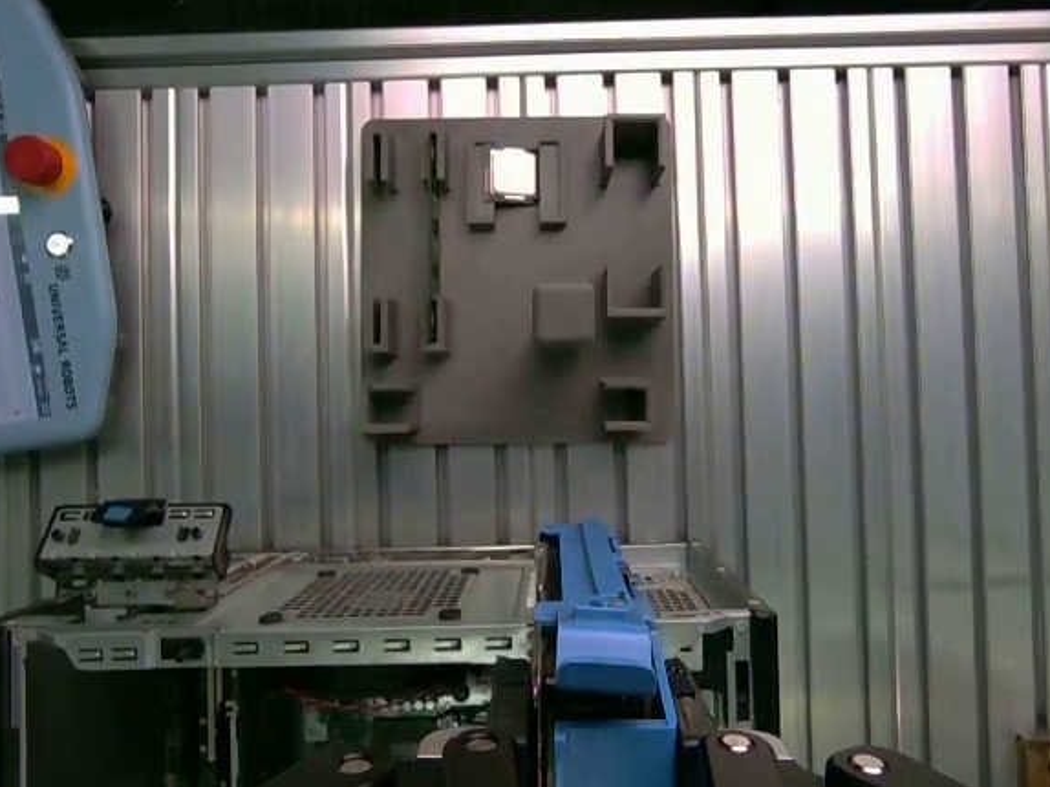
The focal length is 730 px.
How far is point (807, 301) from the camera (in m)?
0.49
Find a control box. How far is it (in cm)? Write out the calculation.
Location: (39, 290)
Edge pixels: (40, 6), (40, 447)
Apparent span = 447 - 6 = 441 px
True span ≈ 27.9 cm
Depth = focal length * true span / apparent span = 730 * 27.9 / 441 = 46.2 cm
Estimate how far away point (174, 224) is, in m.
0.49
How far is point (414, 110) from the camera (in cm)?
48.9
